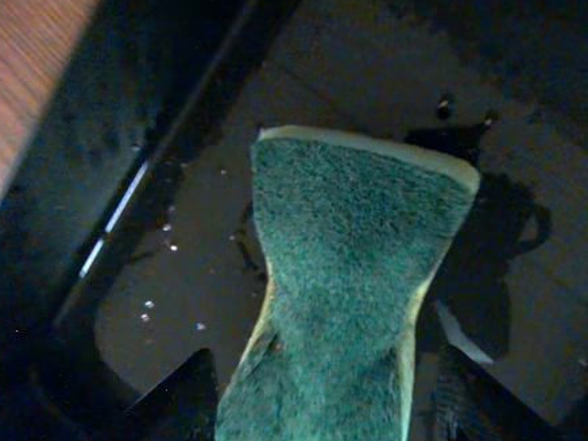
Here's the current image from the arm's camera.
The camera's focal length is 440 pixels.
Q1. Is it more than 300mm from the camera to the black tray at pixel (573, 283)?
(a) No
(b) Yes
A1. a

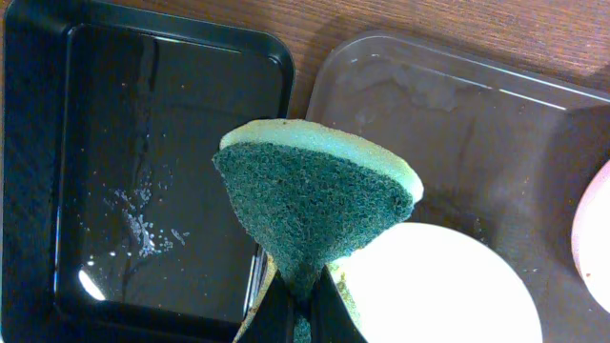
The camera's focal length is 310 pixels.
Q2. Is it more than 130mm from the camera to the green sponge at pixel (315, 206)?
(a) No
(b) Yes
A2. a

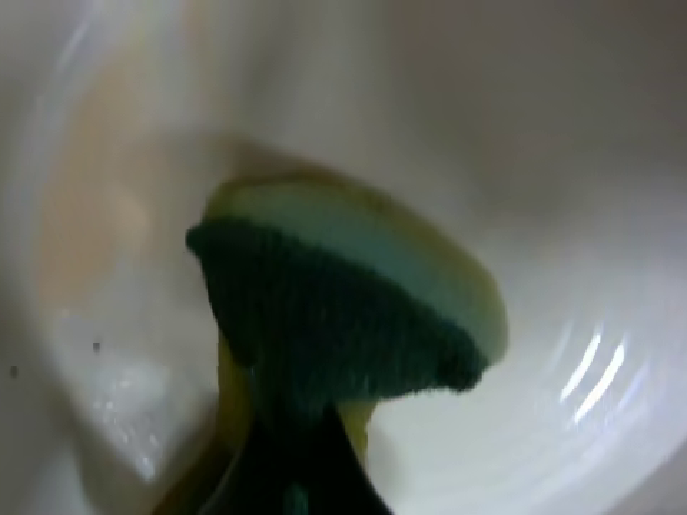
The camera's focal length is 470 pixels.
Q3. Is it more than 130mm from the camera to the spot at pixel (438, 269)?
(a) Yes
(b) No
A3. b

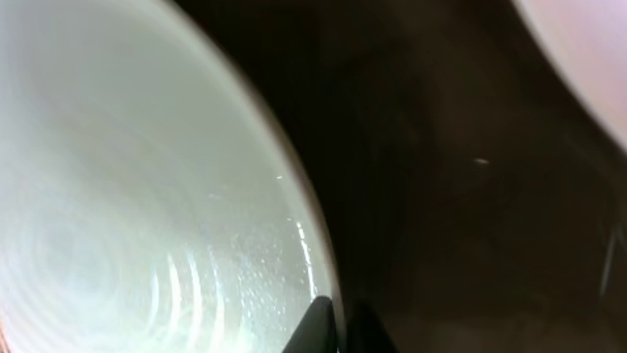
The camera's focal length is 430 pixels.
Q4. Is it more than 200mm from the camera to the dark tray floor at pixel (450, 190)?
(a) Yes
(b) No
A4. b

